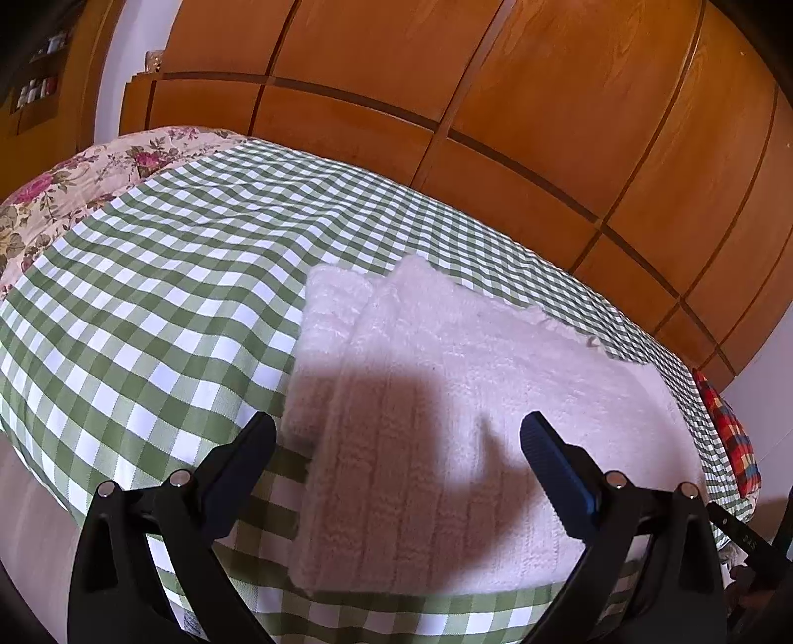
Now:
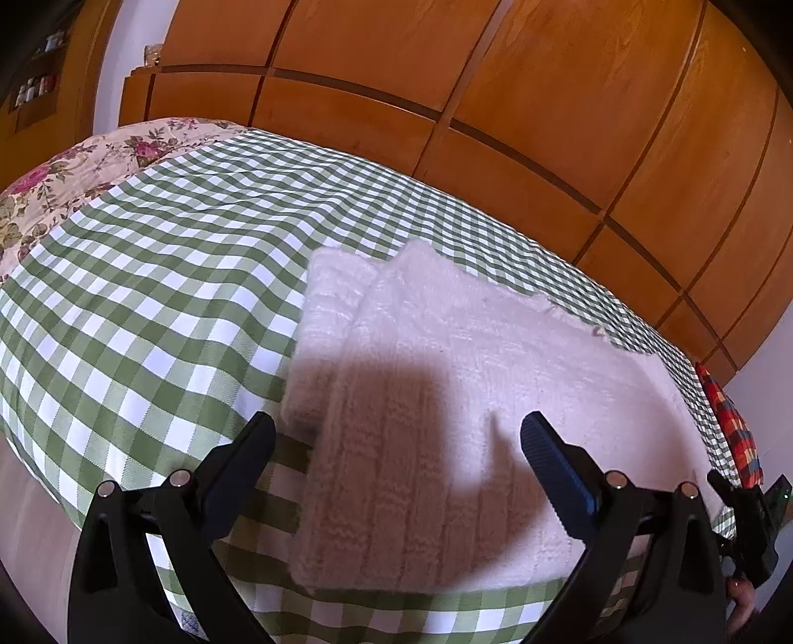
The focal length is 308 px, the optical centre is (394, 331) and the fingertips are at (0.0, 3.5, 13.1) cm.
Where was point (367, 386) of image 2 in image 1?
[362, 404]
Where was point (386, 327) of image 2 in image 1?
[381, 345]
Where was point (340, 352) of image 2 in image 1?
[336, 371]
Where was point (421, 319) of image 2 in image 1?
[415, 336]
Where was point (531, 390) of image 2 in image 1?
[520, 404]
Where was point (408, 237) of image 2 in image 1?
[405, 250]
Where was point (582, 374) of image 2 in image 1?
[573, 387]
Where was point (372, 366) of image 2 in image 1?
[367, 385]
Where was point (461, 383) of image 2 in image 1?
[452, 399]
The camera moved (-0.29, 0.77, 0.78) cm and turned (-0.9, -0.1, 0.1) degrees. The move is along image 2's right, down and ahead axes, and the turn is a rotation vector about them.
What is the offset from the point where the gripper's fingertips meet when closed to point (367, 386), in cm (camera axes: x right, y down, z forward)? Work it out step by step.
Match in image 1: (362, 404)
Lens distortion: too large to triangulate
Estimated depth ≈ 13.8 cm
Right of the camera = (x - centre x) · depth / focal length = (367 - 394) · 13.8 / 308 = -1.2 cm
Down from the camera = (y - centre y) · depth / focal length = (386 - 331) · 13.8 / 308 = 2.5 cm
Offset = (right, down, depth) - fingertips = (-1.2, 2.5, 13.8) - (0.0, 3.5, 13.1) = (-1.2, -1.0, 0.7) cm
Between the fingers? maybe
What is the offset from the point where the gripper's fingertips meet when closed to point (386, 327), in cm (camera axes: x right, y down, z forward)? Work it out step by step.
Match in image 1: (381, 345)
Lens distortion: small
Corrected for the turn = (381, 345) rotated by (0.9, 0.1, -0.1) degrees = (382, 340)
Shift in y = 340 - 327 = 13 px
Pixels from centre = 340 - 331 = 9 px
Depth = (focal length · move down - pixels from centre · move ahead) / shift = (308 · 0.77 - 9 · 0.78) / 13 = (237.16 - 7.02) / 13 = 230.14 / 13 = 17.7 cm
Right of the camera = (x - centre x) · depth / focal length = (386 - 394) · 17.7 / 308 = -0.5 cm
Down from the camera = (y - centre y) · depth / focal length = (327 - 331) · 17.7 / 308 = -0.2 cm
Offset = (right, down, depth) - fingertips = (-0.5, -0.2, 17.7) - (0.0, 3.5, 13.1) = (-0.5, -3.7, 4.6) cm
Between the fingers? no
